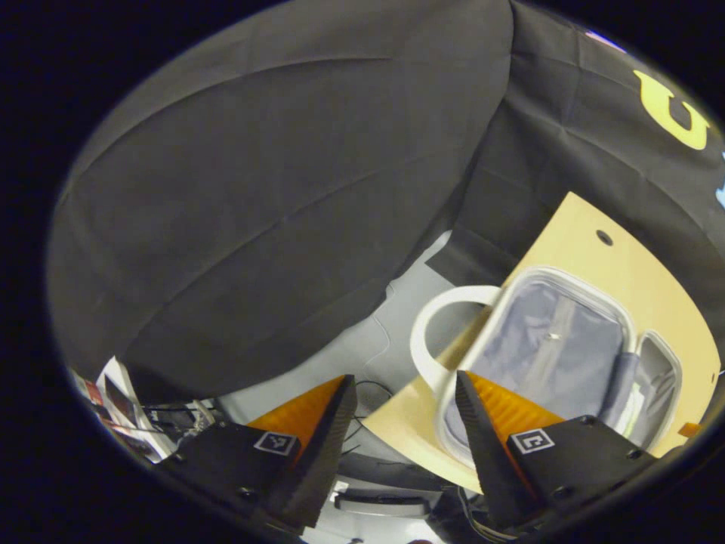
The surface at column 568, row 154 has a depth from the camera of 57 cm.
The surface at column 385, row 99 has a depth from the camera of 44 cm.
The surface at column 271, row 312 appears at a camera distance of 74 cm.
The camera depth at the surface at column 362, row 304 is 110 cm.
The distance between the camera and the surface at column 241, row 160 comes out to 36 cm.
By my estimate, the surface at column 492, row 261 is 130 cm from the camera.
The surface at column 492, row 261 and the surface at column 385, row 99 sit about 121 cm from each other.
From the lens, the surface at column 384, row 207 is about 76 cm away.
